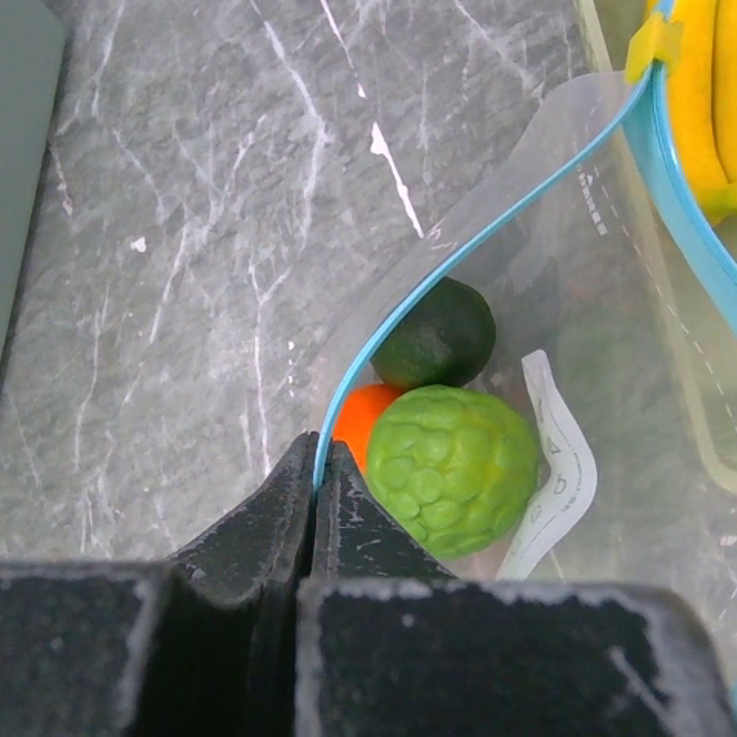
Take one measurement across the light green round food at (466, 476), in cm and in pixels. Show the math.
Actual size ≈ 6.8 cm
Edges: (393, 403), (513, 524)
Size in pixels = √((513 - 393)² + (524 - 403)²) = 170 px
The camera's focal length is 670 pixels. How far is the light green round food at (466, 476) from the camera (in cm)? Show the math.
Depth = focal length × actual size / size in pixels = 670 × 6.8 / 170 = 26.8 cm
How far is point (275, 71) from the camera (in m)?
0.436
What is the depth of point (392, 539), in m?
0.089
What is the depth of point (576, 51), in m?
0.378
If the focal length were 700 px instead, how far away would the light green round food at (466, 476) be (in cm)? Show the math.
Depth = focal length × actual size / size in pixels = 700 × 6.8 / 170 = 28.0 cm
